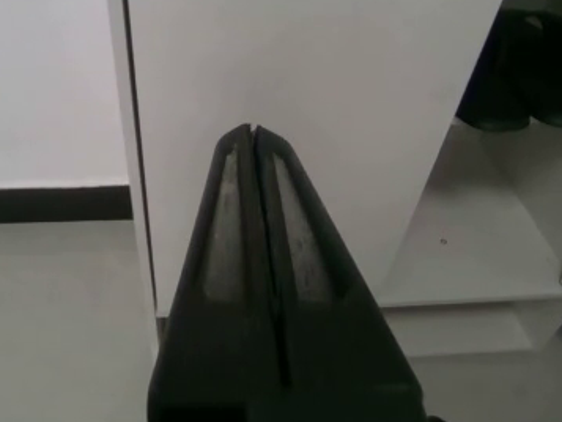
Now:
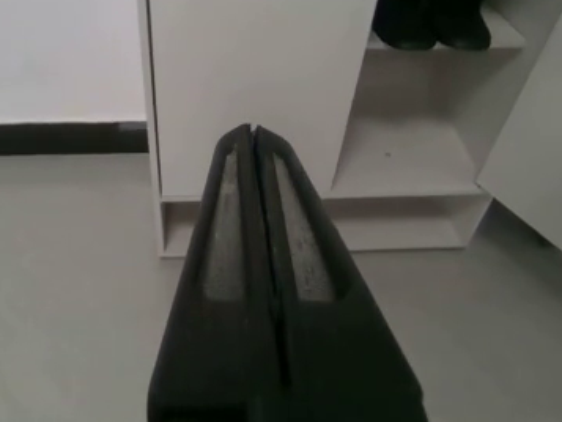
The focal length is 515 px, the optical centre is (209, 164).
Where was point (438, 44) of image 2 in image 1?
[532, 121]
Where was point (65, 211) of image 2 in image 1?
[36, 304]
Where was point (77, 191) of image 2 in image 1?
[53, 274]
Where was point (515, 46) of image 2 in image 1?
out of view
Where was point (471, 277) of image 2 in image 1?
[548, 394]
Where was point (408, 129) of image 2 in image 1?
[466, 204]
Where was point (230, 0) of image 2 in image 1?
[254, 84]
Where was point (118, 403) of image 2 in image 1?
out of view
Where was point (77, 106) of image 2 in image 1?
[53, 169]
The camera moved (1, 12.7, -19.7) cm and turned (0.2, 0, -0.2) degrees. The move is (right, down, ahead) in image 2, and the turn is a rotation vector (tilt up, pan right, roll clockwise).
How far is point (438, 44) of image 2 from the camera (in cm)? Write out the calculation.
Match in image 1: (532, 121)
Lens distortion: small
Corrected for the turn = (532, 121) rotated by (-0.2, 0, 0.2) degrees = (532, 124)
Disparity in x = 532 - 438 = 94 px
Pixels from centre = 532 - 209 = 323 px
Depth = (focal length * move right - pixels from centre * move ahead) / disparity = (515 * 1 - 323 * (-19.7)) / 94 = (515 - (-6363.1)) / 94 = 6878.1 / 94 = 73.2 cm
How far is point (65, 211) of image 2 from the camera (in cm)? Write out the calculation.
Match in image 1: (36, 304)
Lens distortion: small
Corrected for the turn = (36, 304) rotated by (-0.2, 0, 0.2) degrees = (35, 305)
Disparity in y = 305 - 211 = 94 px
Pixels from centre = 305 - 164 = 141 px
Depth = (focal length * move down - pixels from centre * move ahead) / disparity = (515 * 12.7 - 141 * (-19.7)) / 94 = (6540.5 - (-2777.7)) / 94 = 9318.2 / 94 = 99.1 cm
